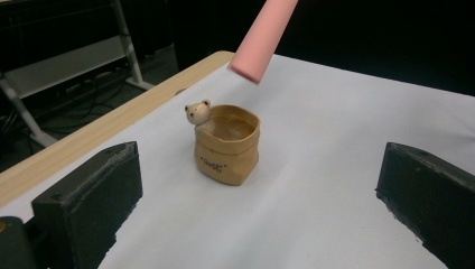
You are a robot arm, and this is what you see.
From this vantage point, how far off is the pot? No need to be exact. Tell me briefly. 0.27 m from the camera.
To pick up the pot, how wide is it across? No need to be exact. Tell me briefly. About 0.08 m, judging by the image.
